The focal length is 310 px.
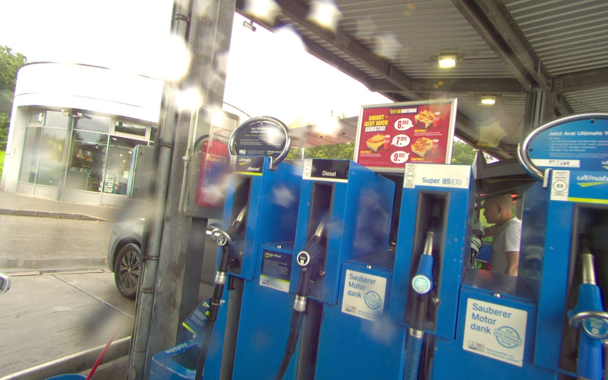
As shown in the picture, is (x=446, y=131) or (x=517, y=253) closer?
(x=446, y=131)

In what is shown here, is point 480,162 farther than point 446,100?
Yes

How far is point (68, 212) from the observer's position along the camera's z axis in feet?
31.5

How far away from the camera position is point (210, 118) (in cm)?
192

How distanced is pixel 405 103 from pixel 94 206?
13.9m

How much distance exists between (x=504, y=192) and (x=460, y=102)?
1240 mm

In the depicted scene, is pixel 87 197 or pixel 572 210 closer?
pixel 572 210

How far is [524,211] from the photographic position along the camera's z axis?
1.26m

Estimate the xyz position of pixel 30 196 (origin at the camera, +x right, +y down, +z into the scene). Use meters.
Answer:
(-11.54, -0.06, 13.12)

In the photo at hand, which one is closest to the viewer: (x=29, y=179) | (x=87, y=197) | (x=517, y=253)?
(x=517, y=253)

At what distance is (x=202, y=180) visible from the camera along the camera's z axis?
1.87 m

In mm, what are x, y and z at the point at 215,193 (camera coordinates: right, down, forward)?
(-532, -27, 1854)

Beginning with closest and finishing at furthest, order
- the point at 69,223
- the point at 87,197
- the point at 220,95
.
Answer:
the point at 220,95, the point at 69,223, the point at 87,197

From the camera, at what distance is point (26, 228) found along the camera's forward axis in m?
7.33

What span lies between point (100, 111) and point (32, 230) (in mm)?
7163

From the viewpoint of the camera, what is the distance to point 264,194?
4.79 ft

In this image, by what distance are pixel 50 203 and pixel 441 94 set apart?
14.0 metres

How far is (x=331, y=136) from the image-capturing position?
1432 cm

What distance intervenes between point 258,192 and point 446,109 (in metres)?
0.84

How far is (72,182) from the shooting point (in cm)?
1344

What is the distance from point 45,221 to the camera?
8.48 metres

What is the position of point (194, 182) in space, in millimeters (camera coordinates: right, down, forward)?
(-662, -89, 1868)

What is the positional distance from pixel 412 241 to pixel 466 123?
1199 mm
